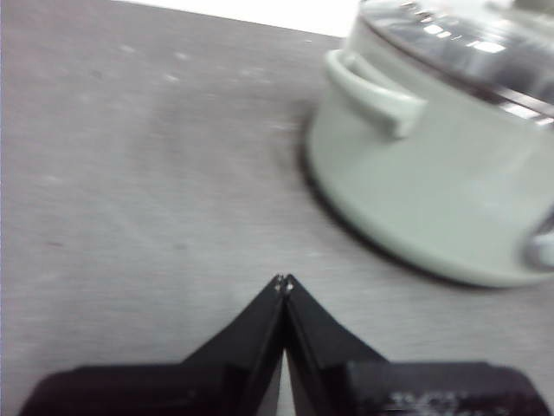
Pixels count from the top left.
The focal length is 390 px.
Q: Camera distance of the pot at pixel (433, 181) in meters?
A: About 0.239 m.
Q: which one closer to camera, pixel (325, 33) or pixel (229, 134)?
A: Should be pixel (229, 134).
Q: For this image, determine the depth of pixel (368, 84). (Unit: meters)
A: The depth is 0.221 m.
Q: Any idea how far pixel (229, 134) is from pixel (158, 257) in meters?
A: 0.172 m
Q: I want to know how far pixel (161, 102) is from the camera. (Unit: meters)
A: About 0.399 m from the camera.
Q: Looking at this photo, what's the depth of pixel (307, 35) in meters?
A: It's roughly 0.707 m from the lens.
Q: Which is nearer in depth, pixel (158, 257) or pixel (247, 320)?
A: Pixel (247, 320).
